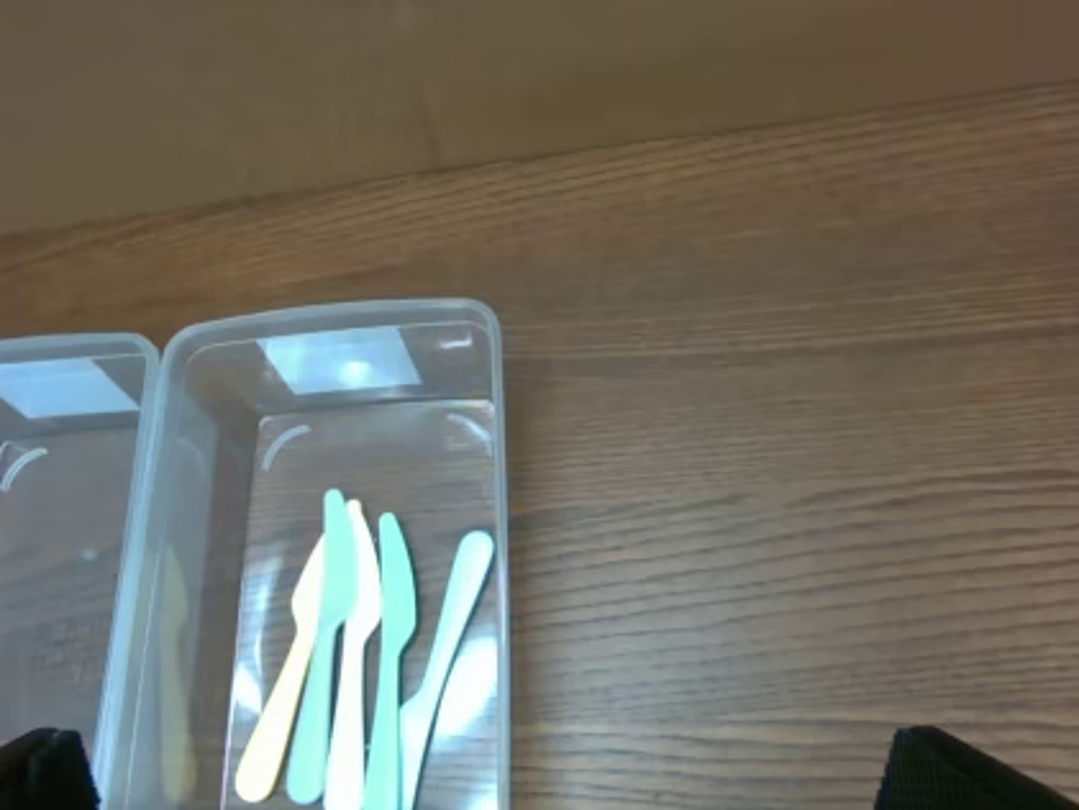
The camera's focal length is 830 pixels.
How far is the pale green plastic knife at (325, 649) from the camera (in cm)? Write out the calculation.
Physical size ≈ 16.3 cm
Edges: (304, 804), (345, 512)
Size in pixels = √((345 − 304)² + (804 − 512)²) = 295 px
Distance = focal length × physical size ÷ size in pixels = 830 × 16.3 ÷ 295 = 45.9 cm
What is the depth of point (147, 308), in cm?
59.3
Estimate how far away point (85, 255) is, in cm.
62.2
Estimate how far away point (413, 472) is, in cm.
50.9
